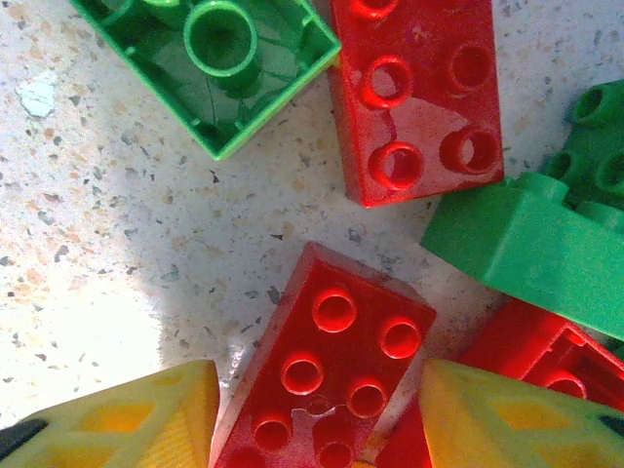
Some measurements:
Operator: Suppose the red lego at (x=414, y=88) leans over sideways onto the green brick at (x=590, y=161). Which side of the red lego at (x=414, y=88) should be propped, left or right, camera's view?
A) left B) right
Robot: B)
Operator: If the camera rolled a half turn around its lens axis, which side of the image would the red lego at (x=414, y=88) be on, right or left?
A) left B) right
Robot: A)
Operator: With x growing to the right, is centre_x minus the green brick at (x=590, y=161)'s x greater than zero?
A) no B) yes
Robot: A)
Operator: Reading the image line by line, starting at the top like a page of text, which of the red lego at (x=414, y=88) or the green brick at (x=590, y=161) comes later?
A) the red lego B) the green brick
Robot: B)
